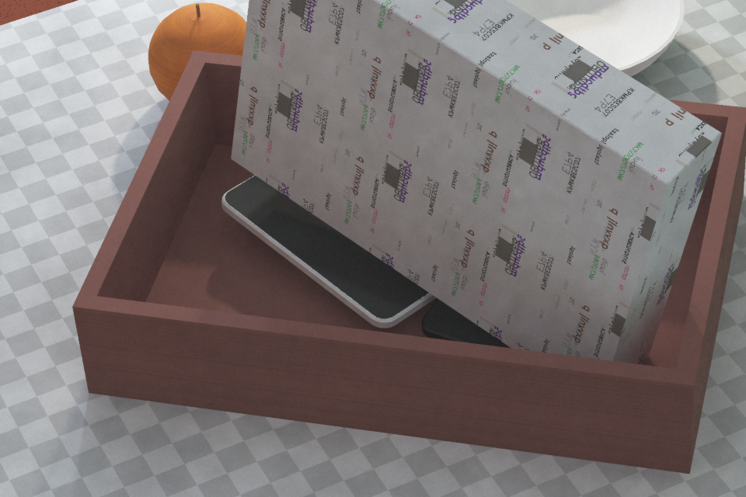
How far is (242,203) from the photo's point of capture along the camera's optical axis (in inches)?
63.76

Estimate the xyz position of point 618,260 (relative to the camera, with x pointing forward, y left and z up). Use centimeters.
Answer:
(141.6, -14.2, -0.7)

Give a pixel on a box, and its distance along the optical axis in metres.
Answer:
[479,161], 1.446 metres

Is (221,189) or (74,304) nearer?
(74,304)

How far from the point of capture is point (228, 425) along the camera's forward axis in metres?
1.516

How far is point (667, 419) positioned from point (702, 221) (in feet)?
0.749

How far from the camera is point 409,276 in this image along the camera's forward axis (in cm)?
155.2

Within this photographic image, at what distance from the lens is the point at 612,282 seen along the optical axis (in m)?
1.430

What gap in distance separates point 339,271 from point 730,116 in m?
0.274

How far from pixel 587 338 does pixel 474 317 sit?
0.292ft

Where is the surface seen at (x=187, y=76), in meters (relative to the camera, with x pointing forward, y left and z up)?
(1.658, 0.126, 0.117)

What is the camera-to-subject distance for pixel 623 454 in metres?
1.467

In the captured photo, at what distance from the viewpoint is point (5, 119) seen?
175.5 cm

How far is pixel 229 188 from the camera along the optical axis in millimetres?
1680

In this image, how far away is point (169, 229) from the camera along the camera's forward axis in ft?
5.360

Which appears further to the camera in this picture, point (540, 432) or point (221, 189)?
point (221, 189)

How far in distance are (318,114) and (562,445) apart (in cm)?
25.4

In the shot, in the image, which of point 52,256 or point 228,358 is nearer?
point 228,358
